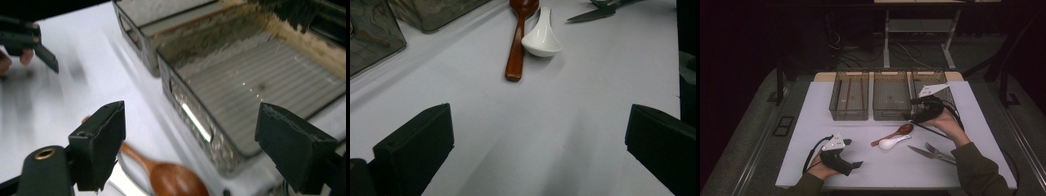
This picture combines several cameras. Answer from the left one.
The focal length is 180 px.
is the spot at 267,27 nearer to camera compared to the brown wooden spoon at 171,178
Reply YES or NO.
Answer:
NO
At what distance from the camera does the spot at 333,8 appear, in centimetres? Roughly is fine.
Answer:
about 25 cm
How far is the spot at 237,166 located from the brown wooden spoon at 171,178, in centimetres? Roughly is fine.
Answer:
about 7 cm
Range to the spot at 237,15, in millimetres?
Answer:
about 269 mm
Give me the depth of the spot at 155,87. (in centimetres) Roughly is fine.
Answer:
about 27 cm
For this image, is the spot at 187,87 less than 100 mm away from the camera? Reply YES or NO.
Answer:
NO
